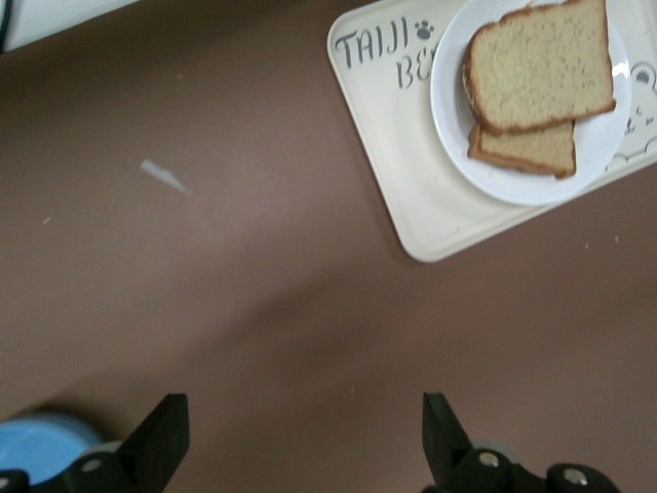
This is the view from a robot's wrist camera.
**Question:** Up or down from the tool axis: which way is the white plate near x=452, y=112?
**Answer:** Up

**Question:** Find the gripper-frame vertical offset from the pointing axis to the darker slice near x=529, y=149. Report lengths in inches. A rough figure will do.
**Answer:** Up: 6 in

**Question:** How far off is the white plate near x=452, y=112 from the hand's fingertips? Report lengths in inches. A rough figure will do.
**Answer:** 14 in

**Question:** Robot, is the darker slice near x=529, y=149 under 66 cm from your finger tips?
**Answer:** Yes

